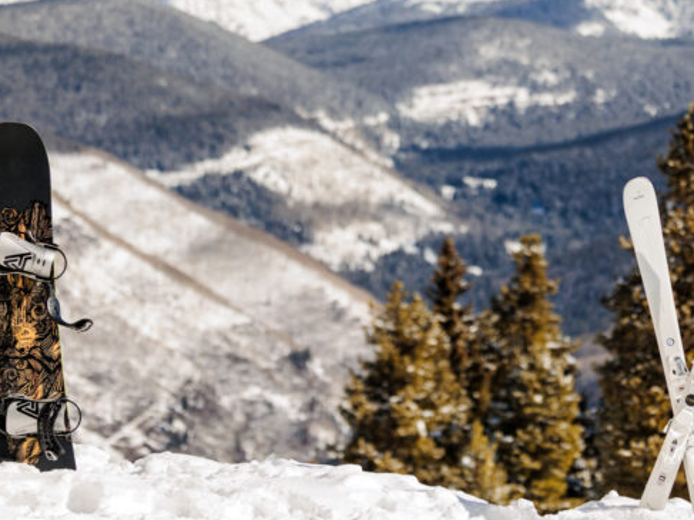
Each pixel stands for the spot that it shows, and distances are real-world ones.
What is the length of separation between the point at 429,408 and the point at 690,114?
1252 centimetres

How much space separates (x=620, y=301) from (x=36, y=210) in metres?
14.8

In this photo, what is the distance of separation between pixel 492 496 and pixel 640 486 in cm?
673

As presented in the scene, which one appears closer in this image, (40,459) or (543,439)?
(40,459)

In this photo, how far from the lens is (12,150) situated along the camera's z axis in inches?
585

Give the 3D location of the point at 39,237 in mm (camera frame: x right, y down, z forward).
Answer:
(-3888, -296, 15041)

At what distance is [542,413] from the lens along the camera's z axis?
35.2m

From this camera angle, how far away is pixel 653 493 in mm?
15214

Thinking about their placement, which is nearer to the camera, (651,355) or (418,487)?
(418,487)

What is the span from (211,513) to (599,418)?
22994 mm

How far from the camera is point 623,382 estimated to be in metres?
25.3

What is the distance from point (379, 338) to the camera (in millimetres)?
33669

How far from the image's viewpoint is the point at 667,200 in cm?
2504

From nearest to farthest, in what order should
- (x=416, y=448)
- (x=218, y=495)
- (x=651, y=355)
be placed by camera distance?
1. (x=218, y=495)
2. (x=651, y=355)
3. (x=416, y=448)

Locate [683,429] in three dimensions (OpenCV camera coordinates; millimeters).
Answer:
(4361, 2195, 15264)

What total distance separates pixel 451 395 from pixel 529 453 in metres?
3.11

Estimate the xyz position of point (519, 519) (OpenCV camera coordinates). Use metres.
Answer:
(1.99, 2.97, 13.66)

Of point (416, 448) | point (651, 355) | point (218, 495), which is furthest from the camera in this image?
point (416, 448)

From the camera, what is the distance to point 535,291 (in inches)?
1466

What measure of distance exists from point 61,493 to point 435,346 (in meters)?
22.7

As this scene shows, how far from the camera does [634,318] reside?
25.4m

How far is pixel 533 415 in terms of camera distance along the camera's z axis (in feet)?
116

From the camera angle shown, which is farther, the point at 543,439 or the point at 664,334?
the point at 543,439
